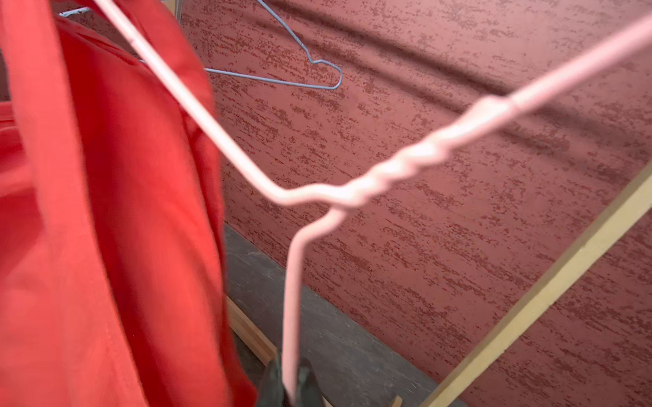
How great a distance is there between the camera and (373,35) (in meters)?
0.537

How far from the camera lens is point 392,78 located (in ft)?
1.773

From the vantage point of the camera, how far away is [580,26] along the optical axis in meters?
0.436

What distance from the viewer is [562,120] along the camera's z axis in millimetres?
465

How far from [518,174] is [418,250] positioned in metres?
0.195

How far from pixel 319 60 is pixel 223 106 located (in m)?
0.285

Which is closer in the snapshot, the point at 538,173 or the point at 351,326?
the point at 538,173

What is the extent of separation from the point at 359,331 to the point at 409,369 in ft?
0.389

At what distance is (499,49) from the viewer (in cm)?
47.3

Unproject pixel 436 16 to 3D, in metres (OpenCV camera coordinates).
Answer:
(0.167, -0.271, 0.494)

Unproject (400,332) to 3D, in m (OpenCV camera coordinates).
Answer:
(0.153, 0.258, 0.649)

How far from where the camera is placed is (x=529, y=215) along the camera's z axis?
0.508 meters

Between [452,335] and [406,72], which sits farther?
[452,335]

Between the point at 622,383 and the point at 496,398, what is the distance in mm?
178

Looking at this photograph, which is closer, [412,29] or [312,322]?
[412,29]

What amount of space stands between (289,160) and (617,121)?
51.6cm

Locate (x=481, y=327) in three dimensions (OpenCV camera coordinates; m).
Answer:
(0.279, 0.212, 0.577)

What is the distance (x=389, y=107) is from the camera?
0.554 m

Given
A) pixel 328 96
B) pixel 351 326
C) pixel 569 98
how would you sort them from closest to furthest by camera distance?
pixel 569 98 → pixel 328 96 → pixel 351 326

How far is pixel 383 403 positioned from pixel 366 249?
0.873 ft

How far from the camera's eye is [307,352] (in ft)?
1.821

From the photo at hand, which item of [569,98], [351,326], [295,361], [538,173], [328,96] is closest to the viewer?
[295,361]

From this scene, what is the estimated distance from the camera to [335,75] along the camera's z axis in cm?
58.2
